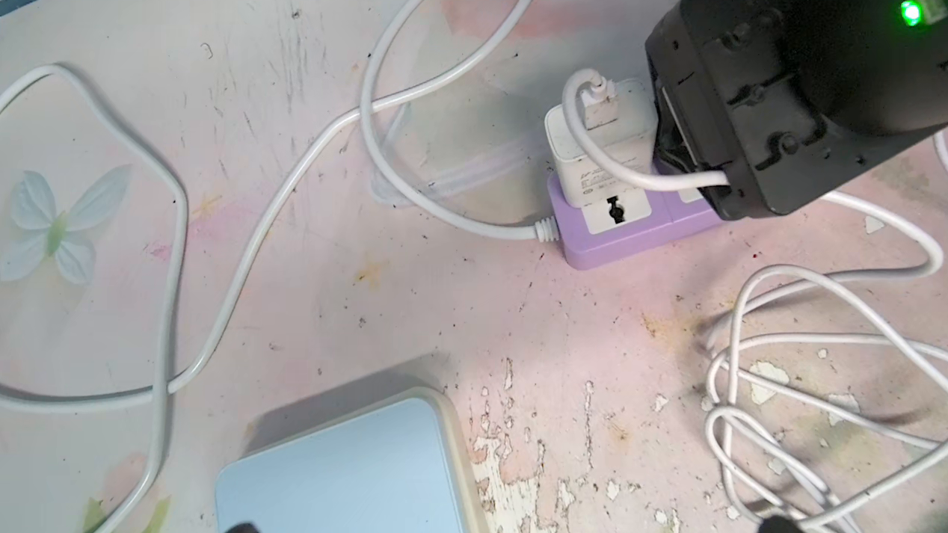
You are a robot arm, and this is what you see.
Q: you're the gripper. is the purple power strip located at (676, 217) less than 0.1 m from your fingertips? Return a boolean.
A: False
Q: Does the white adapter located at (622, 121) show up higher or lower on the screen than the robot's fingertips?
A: Higher
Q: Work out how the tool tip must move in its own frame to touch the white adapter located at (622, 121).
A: 0.048 m right, 0.034 m up and 0.148 m forward
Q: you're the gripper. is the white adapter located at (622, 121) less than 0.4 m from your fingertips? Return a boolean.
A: True
